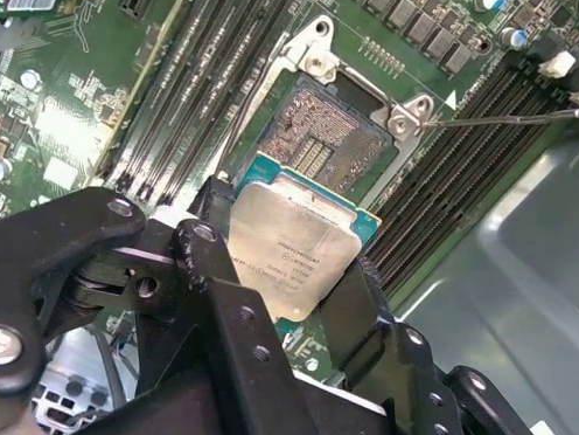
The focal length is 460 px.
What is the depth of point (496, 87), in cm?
19.8
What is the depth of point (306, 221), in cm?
14.2
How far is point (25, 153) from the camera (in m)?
0.21
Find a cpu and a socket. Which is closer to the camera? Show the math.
Cpu: pixel (292, 254), depth ~ 14.8 cm
Socket: pixel (325, 130), depth ~ 20.8 cm
Depths: 14.8 < 20.8
Closer to the camera: cpu
